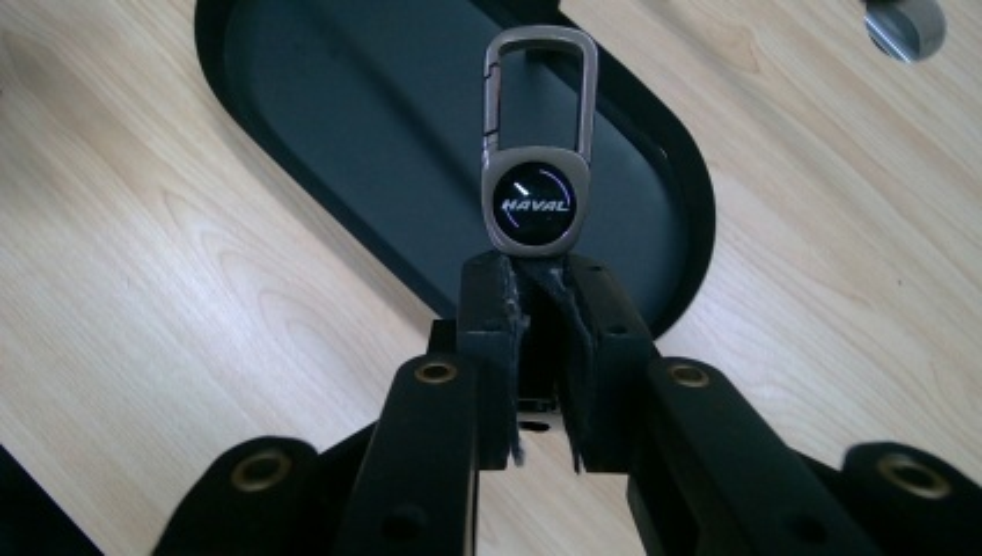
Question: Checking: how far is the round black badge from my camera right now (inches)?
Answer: Maybe 3.8 in.

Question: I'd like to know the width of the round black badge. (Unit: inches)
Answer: I'd say 0.6 in.

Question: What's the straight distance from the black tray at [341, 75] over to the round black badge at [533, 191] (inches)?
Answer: Approximately 8.7 in.

